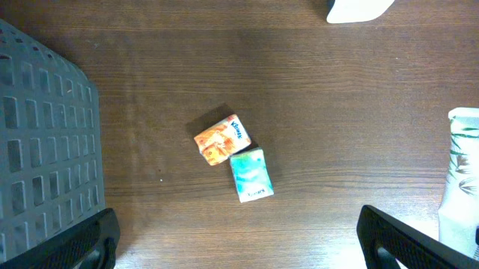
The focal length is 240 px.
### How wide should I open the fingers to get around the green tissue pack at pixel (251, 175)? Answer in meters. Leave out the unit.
0.052

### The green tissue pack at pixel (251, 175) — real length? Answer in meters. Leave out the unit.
0.076

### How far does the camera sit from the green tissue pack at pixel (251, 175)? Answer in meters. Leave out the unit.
0.371

